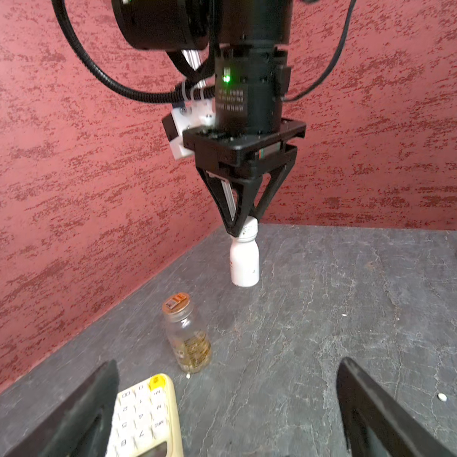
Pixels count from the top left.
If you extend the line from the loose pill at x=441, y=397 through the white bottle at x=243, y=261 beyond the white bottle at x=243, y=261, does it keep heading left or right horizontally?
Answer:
Left
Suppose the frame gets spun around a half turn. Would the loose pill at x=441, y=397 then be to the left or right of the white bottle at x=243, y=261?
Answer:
Left
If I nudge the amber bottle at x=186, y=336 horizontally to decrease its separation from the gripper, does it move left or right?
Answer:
Right
